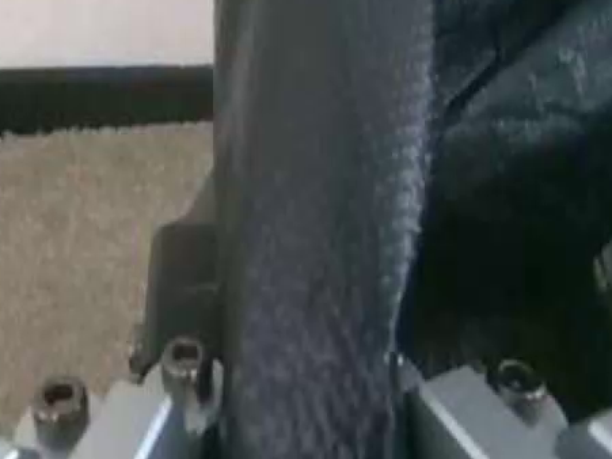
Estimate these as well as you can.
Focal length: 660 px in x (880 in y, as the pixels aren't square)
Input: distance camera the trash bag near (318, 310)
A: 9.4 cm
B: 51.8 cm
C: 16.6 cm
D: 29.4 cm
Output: A
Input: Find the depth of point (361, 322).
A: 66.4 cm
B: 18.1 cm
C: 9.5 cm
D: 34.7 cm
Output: C
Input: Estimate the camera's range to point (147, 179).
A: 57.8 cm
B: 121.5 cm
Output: A
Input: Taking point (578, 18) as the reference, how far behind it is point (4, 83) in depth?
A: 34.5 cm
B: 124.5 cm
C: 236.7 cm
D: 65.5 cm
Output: A
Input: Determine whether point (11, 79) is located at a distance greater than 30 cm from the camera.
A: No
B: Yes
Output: B
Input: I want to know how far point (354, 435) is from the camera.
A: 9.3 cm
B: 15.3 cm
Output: A
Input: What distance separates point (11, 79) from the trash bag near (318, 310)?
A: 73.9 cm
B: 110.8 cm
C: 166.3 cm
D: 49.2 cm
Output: D
